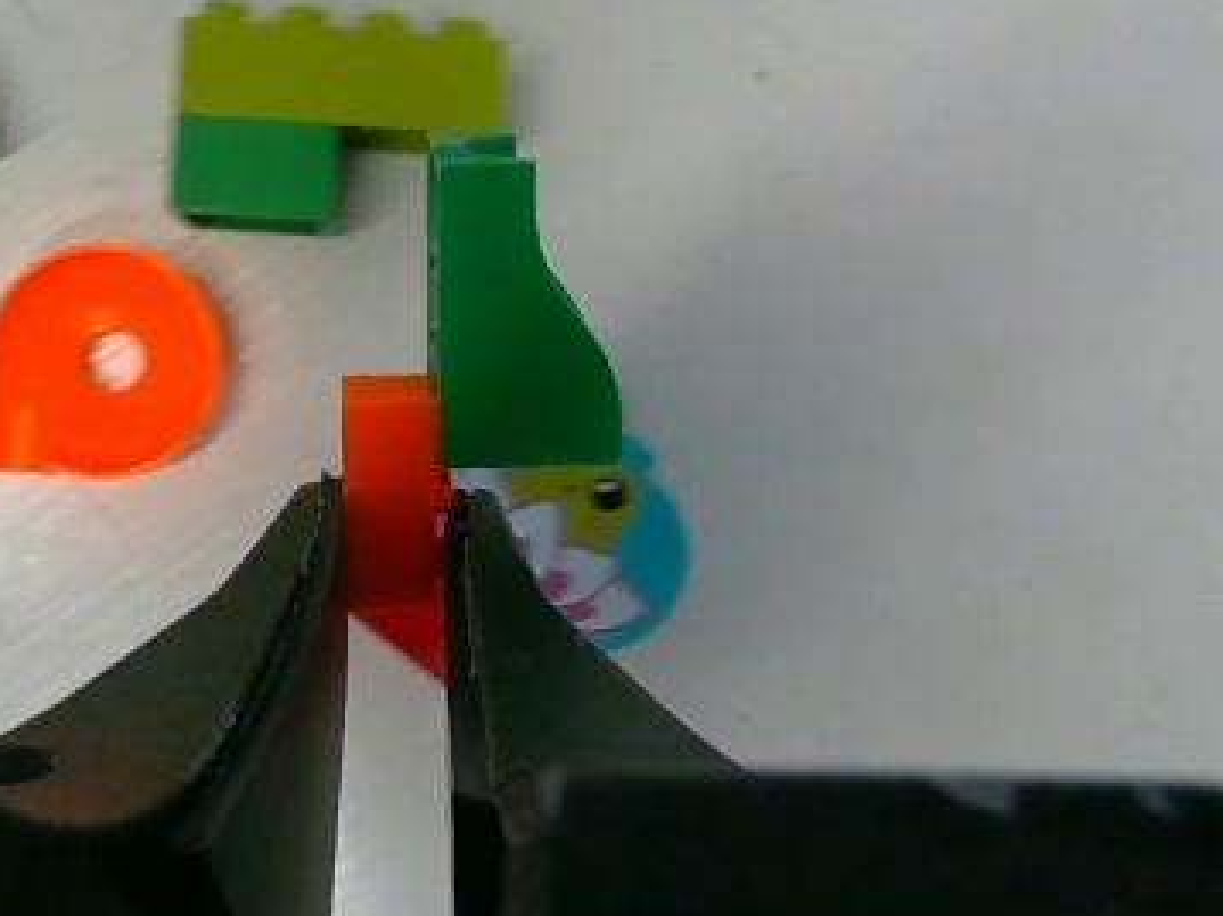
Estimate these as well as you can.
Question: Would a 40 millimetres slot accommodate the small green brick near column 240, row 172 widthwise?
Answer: yes

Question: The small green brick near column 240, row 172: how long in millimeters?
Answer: 32 millimetres

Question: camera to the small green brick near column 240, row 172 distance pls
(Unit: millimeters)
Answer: 259 millimetres

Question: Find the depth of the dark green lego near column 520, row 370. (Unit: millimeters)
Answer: 131 millimetres

